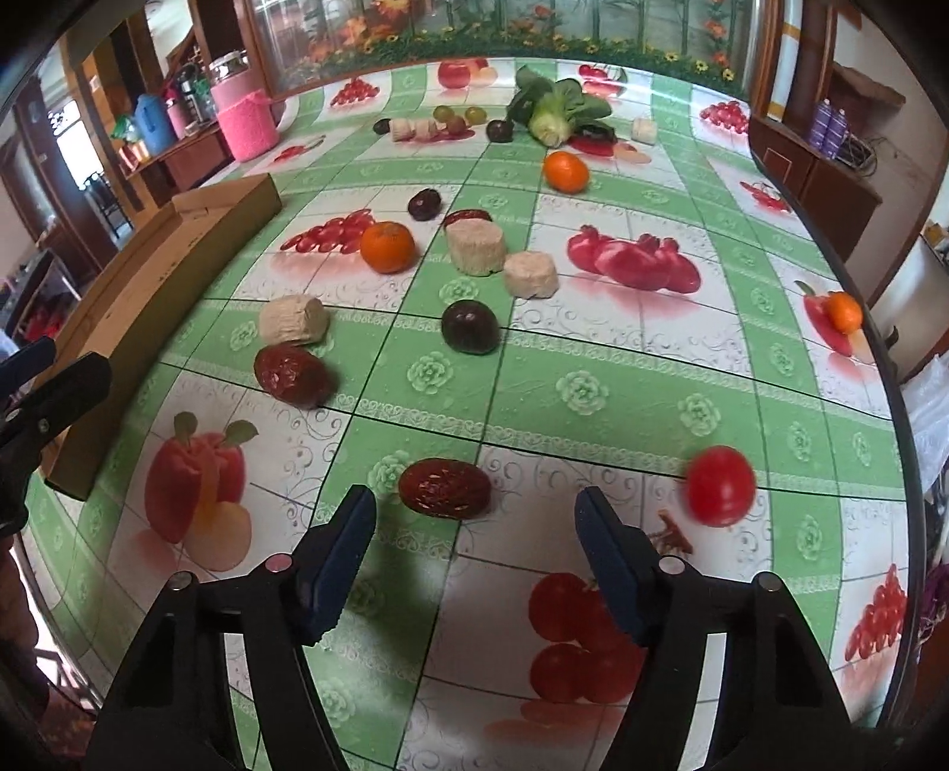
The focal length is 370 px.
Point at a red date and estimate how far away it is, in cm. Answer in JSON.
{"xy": [433, 486], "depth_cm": 11.9}
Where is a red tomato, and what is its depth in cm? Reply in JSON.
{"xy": [555, 670], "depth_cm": 9.8}
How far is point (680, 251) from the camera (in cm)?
20.1
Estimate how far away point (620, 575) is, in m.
0.075
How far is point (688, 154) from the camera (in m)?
0.302
